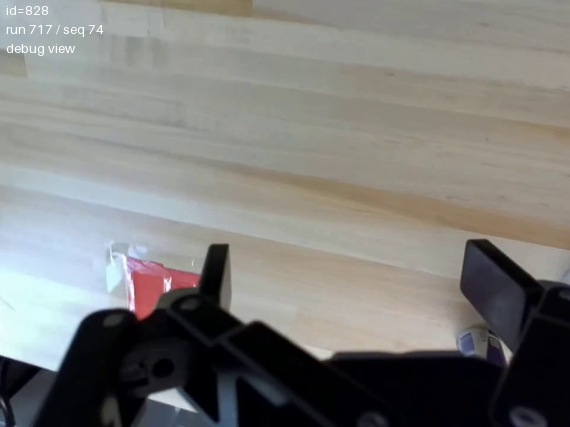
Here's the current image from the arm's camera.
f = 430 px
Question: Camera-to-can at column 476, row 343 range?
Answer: 547 mm

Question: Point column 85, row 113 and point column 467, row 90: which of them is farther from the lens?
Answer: point column 85, row 113

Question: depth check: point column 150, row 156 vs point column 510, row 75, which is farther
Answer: point column 150, row 156

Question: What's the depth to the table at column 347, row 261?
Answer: 572 mm

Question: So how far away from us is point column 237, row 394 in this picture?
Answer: 91 mm

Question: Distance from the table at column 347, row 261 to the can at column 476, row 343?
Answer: 184 mm

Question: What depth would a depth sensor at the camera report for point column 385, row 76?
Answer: 465 mm

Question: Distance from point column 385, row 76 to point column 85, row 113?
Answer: 383 mm

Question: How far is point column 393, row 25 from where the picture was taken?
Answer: 442 mm

